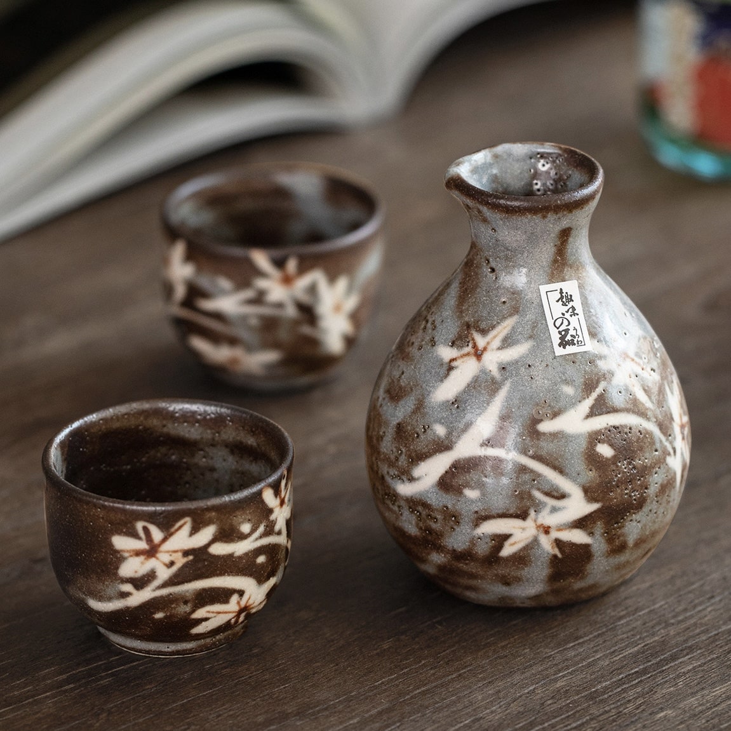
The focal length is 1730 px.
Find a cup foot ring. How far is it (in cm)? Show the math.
Pixel: (173, 645)
Endpoints: (112, 644), (242, 632)
Span in the image = sqrt((242 - 112)^2 + (644 - 632)^2) = 131 px
Physical span ≈ 3.2 cm
Depth = focal length * physical span / span in the image = 1730 * 3.2 / 131 = 42.3 cm
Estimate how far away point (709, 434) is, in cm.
53.7
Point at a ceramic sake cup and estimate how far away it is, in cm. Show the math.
Pixel: (169, 521)
Endpoints: (141, 652), (196, 402)
Span in the image = sqrt((196 - 141)^2 + (652 - 402)^2) = 256 px
Physical span ≈ 6.2 cm
Depth = focal length * physical span / span in the image = 1730 * 6.2 / 256 = 41.9 cm
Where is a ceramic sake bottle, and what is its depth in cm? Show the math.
Pixel: (527, 402)
Endpoints: (527, 143), (527, 604)
Span in the image = 604 - 143 = 461 px
Physical span ≈ 11.3 cm
Depth = focal length * physical span / span in the image = 1730 * 11.3 / 461 = 42.4 cm
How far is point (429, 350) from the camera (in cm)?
42.9
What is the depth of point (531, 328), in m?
0.419
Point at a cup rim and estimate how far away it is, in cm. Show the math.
Pixel: (166, 506)
Endpoints: (41, 458), (293, 451)
Span in the image = sqrt((293 - 41)^2 + (458 - 451)^2) = 252 px
Physical span ≈ 6.2 cm
Depth = focal length * physical span / span in the image = 1730 * 6.2 / 252 = 42.6 cm
